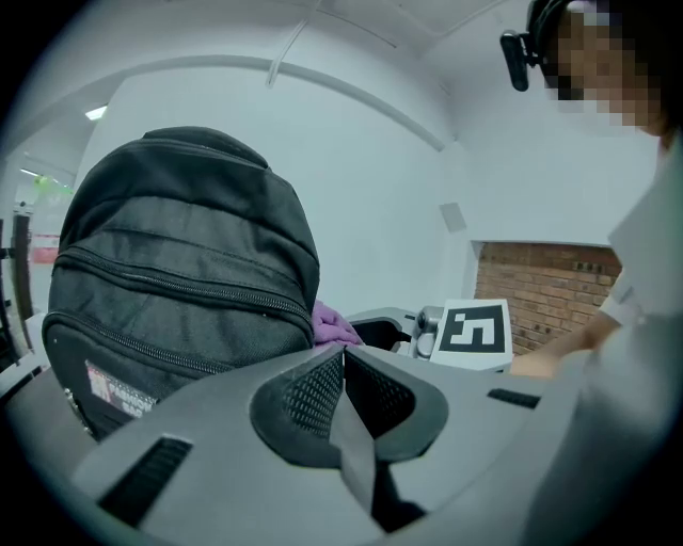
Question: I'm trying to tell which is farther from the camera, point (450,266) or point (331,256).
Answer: point (450,266)

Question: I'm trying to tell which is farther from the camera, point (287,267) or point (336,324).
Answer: point (336,324)

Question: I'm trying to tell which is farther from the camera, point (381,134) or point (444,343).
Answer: point (381,134)

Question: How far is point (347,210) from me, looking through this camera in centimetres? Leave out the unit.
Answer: 74.2

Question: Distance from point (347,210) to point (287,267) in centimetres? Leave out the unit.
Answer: 67.6

